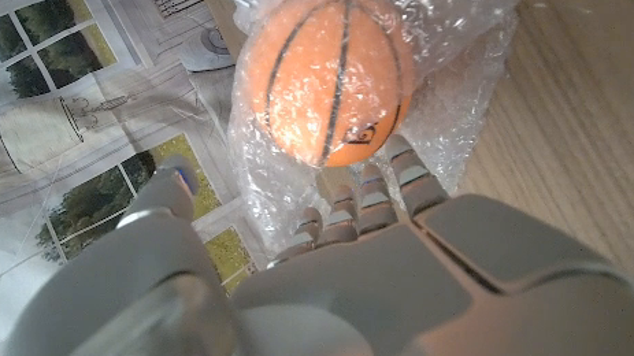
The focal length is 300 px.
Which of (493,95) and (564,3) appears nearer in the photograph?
(564,3)

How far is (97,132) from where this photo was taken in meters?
0.510

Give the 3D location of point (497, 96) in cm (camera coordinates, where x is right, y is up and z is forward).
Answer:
(10.6, 4.5, 19.2)

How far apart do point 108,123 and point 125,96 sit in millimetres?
66

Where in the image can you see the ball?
(325, 77)

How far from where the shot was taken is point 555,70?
0.535 feet

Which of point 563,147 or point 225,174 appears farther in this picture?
point 225,174

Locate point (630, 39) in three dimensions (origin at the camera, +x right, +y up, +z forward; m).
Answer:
(0.127, 0.052, 0.137)

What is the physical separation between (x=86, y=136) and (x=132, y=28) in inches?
8.97

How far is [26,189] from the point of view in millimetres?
454

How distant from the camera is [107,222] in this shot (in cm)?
47.8

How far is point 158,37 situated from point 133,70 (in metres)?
0.081

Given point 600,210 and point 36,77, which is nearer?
point 600,210

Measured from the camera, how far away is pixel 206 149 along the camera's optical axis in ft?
1.895

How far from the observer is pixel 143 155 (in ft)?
1.731

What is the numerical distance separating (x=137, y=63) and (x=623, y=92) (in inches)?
26.79

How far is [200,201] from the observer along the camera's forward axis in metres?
0.549

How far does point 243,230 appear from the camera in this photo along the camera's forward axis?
1.866 feet
